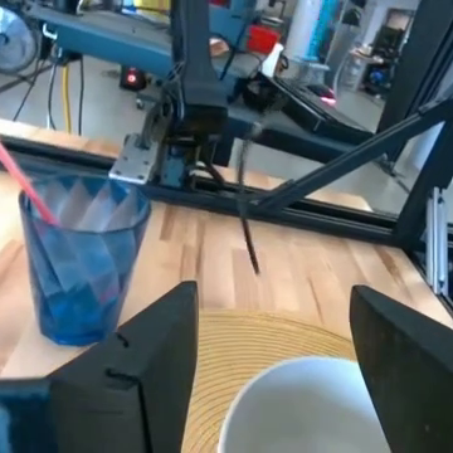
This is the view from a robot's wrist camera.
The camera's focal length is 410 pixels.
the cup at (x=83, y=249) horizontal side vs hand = Left
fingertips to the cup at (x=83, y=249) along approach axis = 15.0 cm
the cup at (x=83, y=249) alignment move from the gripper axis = Left by 11.5 cm, then down by 4.8 cm
